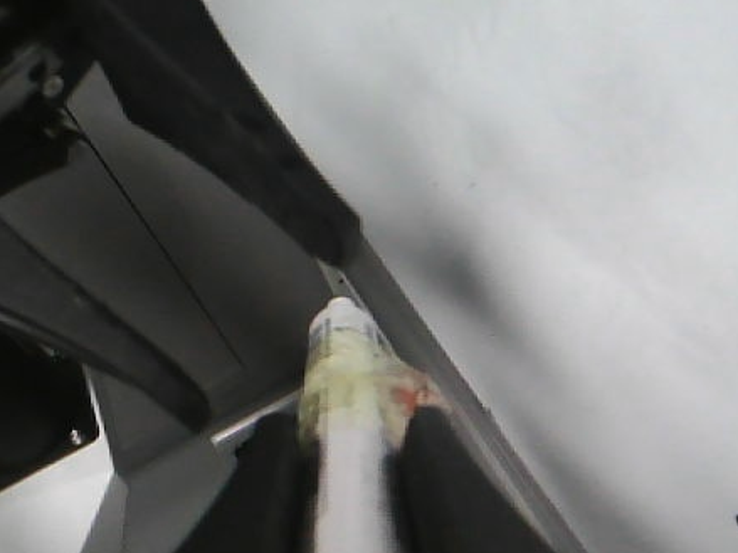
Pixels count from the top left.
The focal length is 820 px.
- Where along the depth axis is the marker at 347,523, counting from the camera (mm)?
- Roughly 90 mm.
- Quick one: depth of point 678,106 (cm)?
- Roughly 22.6 cm.
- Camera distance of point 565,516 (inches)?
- Roughly 11.0 in.
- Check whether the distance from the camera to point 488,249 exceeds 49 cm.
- Nope.
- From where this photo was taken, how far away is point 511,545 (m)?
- Roughly 0.081 m.
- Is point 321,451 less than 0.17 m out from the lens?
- Yep.
